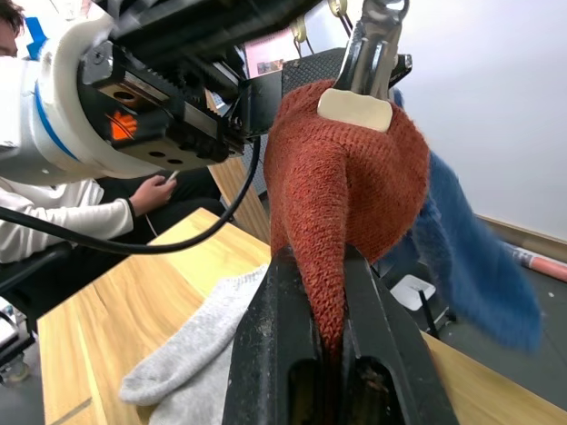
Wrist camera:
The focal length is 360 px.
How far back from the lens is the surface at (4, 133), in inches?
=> 6.6 inches
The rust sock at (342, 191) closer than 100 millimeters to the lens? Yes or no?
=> Yes
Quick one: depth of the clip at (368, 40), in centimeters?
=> 9.9 centimeters
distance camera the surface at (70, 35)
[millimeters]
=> 136 millimeters
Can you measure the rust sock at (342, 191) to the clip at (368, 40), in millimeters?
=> 49 millimeters
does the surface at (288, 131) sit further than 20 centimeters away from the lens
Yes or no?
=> No
